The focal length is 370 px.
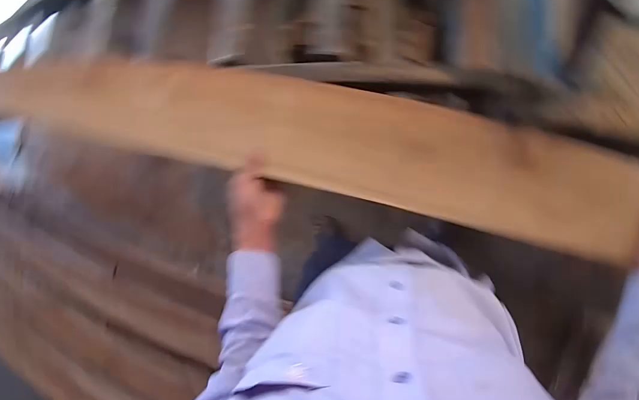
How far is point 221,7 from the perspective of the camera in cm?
66.6

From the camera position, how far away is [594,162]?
456mm

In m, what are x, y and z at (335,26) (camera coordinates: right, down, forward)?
(0.025, -0.322, 0.630)

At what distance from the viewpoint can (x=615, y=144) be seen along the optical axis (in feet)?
1.675

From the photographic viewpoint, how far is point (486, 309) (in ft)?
1.240

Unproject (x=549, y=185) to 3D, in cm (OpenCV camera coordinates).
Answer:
(33.3, -2.3, 46.0)

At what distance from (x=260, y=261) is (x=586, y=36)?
55.8 cm

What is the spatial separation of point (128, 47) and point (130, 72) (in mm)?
69

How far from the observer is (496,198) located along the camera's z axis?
483mm

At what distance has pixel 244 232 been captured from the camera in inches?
21.95

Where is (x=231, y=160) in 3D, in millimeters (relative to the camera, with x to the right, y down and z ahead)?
(-146, -66, 595)

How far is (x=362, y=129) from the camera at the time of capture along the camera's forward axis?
1.809 feet

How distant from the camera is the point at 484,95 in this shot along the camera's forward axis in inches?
23.01

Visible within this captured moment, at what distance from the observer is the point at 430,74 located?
0.584 m
